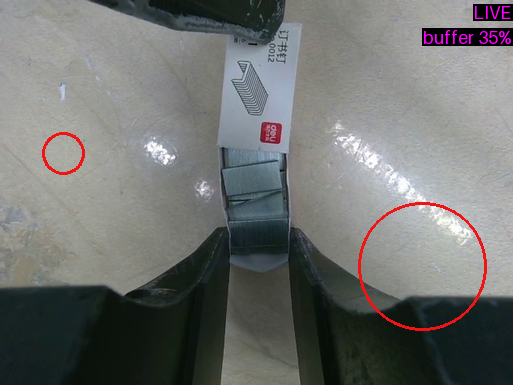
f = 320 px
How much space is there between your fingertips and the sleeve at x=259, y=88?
Straight-line range from the fingertips to the sleeve at x=259, y=88: 66mm.
